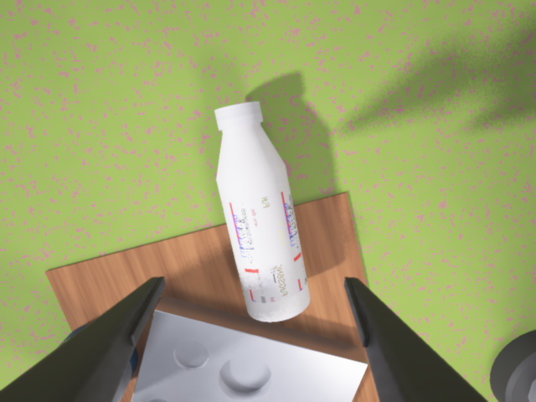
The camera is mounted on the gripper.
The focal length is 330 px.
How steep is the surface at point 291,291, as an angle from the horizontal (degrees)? 28
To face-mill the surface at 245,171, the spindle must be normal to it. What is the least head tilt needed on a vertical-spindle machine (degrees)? 22
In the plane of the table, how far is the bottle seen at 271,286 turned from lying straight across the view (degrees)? 79
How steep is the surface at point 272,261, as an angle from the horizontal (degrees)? 7
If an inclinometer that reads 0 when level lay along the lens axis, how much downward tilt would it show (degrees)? 77
